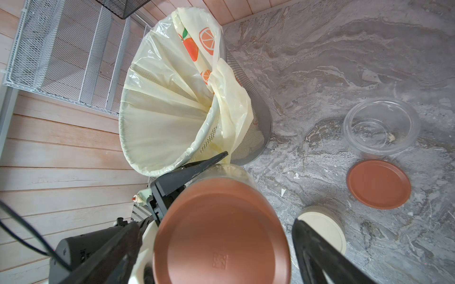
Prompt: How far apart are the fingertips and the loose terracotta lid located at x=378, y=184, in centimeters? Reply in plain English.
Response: Straight-line range from the fingertips to the loose terracotta lid located at x=378, y=184: 34.9 cm.

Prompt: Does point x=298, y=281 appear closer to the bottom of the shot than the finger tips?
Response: Yes.

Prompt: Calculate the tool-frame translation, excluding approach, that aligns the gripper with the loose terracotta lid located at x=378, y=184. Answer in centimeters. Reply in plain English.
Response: To line the gripper up with the loose terracotta lid located at x=378, y=184 in its own frame, it should move 28.9 cm right and 10.7 cm down.

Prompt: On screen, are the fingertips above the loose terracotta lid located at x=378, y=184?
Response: No.

